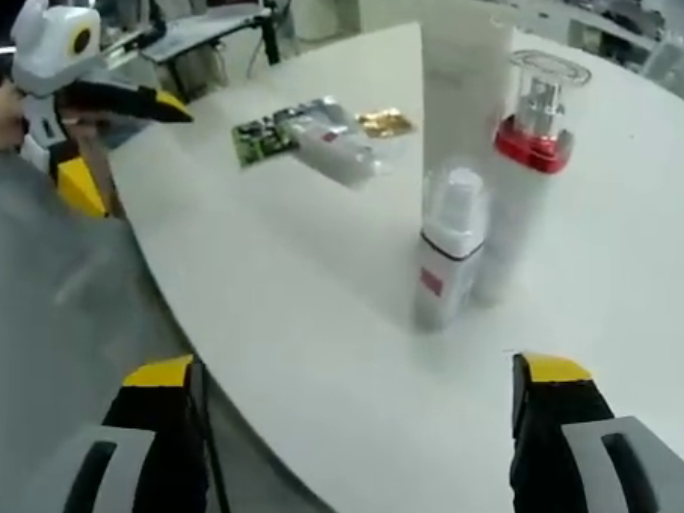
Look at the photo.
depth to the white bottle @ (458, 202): 13.7 centimetres.
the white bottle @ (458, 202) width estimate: 3.1 centimetres.
